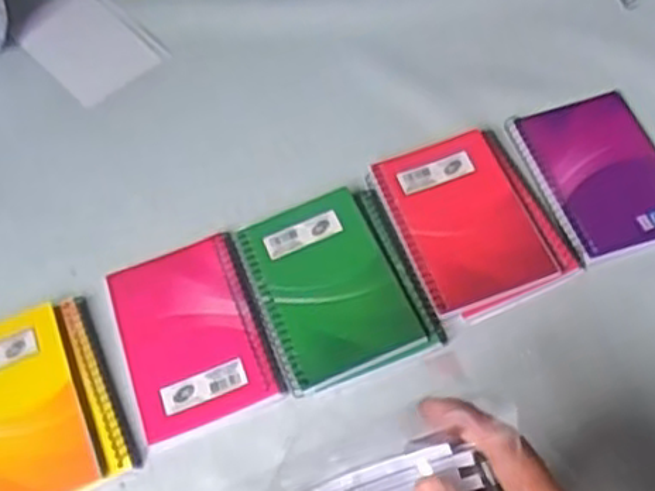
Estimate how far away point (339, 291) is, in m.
0.560
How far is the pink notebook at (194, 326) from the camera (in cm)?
55.6
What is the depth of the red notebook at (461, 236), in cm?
58.0
